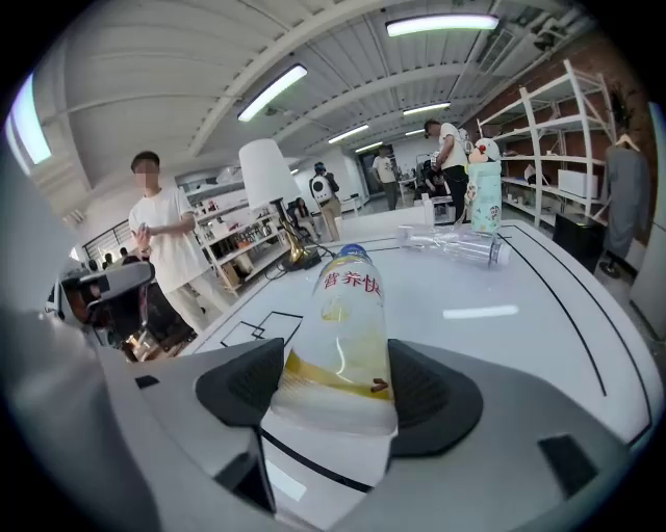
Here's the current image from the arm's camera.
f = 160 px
Prompt: Tell me the distance from the viewpoint to the point at [206, 206]. Use cm.
Response: approx. 206.7 centimeters

Prompt: Which lies at a shorter distance from the camera: the point at [421, 324] or the point at [296, 291]?
Response: the point at [421, 324]

Prompt: Depth ordering question: the point at [250, 313] in front of the point at [282, 286] relative to the camera?
Response: yes

Prompt: Give me the depth of the point at [462, 163]. Use cm.
Response: approx. 145.0 centimeters

Prompt: Depth to the point at [208, 341], please. Use cm.
Response: approx. 27.4 centimeters

